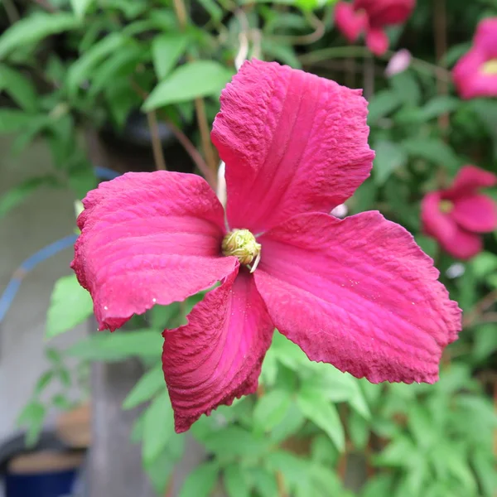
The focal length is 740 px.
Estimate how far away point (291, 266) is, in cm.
14.6
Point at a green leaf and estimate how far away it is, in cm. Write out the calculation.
Position in the image: (118, 345)
Endpoints: (67, 350), (162, 341)
Size in the image = √((162 - 67)² + (350 - 341)²) = 95 px
True size ≈ 2.5 cm
Distance = focal length × true size / size in the image = 740 × 2.5 / 95 = 19.5 cm
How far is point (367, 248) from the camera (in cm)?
13.8
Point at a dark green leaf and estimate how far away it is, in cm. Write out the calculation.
Position in the image: (189, 84)
Endpoints: (143, 104), (229, 70)
Size in the image = √((229 - 143)² + (104 - 70)²) = 92 px
True size ≈ 2.3 cm
Distance = focal length × true size / size in the image = 740 × 2.3 / 92 = 18.5 cm
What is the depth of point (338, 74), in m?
0.333
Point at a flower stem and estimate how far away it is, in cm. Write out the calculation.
Position in the image: (156, 142)
Endpoints: (150, 111), (161, 170)
Size in the image = √((161 - 150)² + (170 - 111)²) = 60 px
True size ≈ 1.9 cm
Distance = focal length × true size / size in the image = 740 × 1.9 / 60 = 23.4 cm
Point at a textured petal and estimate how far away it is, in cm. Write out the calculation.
Position in the image: (357, 296)
Endpoints: (261, 237), (443, 346)
Size in the image = √((443 - 261)² + (346 - 237)²) = 212 px
True size ≈ 3.9 cm
Distance = focal length × true size / size in the image = 740 × 3.9 / 212 = 13.6 cm
